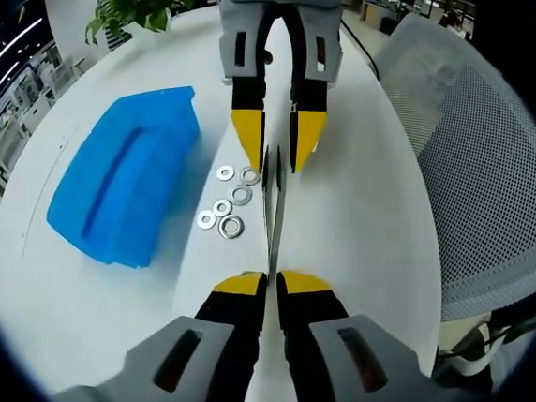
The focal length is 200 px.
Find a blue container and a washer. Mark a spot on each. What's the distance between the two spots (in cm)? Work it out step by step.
Blue container: pixel (109, 205), depth ≈ 15.3 cm
Washer: pixel (230, 219), depth ≈ 14.8 cm
Difference in the image plane ≈ 13.5 cm
Depth difference = 15.3 − 14.8 = 0.5 cm
Straight-line distance = √(difference in the image plane² + depth difference²) = √(13.5² + 0.5²) = 13.5 cm
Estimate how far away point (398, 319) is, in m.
0.098
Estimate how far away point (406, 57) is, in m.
0.235
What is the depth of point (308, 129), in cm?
12.7
